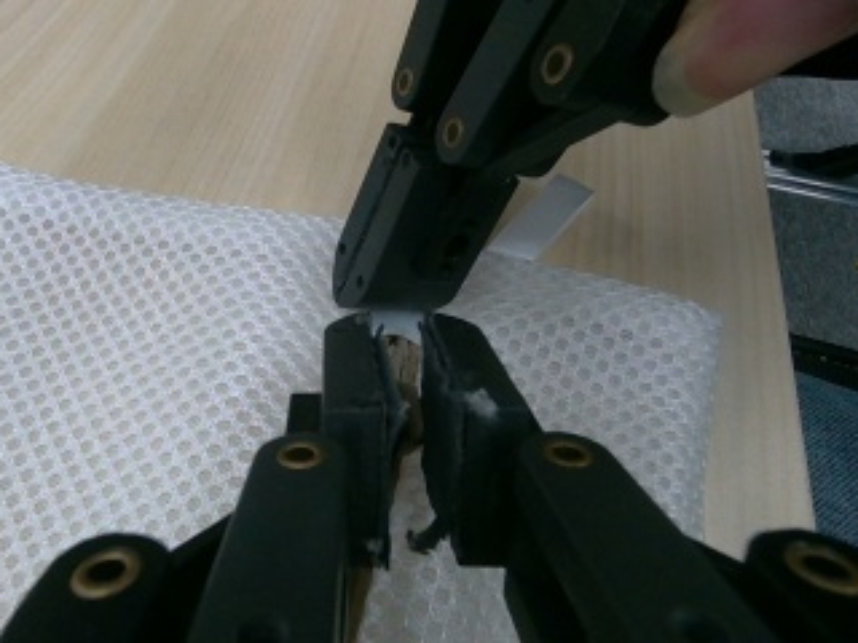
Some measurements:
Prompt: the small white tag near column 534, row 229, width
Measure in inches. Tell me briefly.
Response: roughly 0.4 inches

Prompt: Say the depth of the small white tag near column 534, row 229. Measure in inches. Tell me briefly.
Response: Roughly 5.5 inches from the viewpoint.

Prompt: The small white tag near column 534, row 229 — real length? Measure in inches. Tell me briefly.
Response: Around 1.0 inches long.

